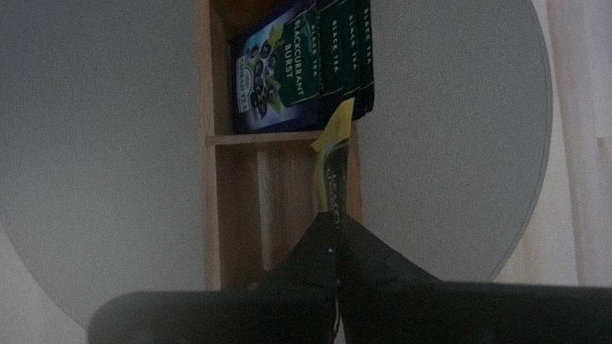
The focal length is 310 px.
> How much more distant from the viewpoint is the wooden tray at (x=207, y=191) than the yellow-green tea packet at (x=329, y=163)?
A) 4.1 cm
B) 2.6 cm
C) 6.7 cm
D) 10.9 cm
A
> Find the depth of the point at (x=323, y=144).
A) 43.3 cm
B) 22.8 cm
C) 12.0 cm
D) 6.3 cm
C
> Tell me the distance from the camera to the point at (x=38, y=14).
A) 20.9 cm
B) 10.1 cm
A
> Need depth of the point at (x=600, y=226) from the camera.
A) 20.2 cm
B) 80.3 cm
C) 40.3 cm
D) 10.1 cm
A
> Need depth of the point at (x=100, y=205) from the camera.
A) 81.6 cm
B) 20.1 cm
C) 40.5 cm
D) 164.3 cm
B
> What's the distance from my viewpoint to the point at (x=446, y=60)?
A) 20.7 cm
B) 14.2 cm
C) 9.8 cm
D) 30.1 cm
A
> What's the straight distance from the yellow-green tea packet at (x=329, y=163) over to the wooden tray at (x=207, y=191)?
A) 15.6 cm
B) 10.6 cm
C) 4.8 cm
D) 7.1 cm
D
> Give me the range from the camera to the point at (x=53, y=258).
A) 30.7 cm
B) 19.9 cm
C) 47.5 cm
B
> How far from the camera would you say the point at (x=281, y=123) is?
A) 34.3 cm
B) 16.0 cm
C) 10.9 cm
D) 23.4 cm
B
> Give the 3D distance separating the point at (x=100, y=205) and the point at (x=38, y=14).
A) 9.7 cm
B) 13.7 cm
B
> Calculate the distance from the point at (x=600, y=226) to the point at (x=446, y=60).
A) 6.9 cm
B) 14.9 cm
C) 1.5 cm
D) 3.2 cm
B
